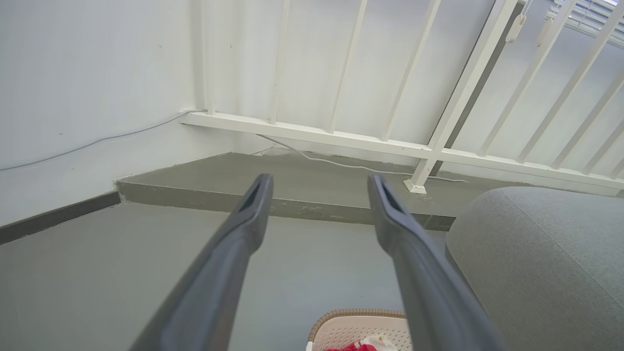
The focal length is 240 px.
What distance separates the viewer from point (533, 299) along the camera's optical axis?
41.2 centimetres

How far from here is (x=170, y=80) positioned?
0.63 m

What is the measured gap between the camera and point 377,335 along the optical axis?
45.5cm

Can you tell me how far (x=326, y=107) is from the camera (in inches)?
37.79

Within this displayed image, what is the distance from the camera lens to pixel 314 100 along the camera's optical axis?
94.3 cm

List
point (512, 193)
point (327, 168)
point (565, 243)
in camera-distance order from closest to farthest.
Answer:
point (565, 243) < point (512, 193) < point (327, 168)

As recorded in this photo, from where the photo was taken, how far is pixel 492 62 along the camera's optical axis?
2.849 ft

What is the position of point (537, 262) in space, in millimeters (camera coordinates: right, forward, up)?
(426, 422, -179)

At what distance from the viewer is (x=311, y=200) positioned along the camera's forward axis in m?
0.76

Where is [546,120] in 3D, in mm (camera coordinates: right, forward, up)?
(847, 814, 168)

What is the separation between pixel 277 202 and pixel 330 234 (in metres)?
0.20

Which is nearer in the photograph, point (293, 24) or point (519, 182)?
point (293, 24)

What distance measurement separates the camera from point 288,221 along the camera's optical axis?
765 millimetres

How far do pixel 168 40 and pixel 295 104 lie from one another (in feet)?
1.54

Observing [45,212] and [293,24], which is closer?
[45,212]

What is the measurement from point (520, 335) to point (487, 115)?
84.5 cm

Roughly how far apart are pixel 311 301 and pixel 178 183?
501 millimetres

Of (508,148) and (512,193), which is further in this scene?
(508,148)

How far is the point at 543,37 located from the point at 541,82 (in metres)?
0.17

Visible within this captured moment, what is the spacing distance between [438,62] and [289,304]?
92.3cm

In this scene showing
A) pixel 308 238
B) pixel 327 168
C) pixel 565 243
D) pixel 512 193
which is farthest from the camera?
pixel 327 168

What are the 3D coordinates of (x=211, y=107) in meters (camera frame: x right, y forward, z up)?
(-0.297, 0.716, 0.180)

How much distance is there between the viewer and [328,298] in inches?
22.73
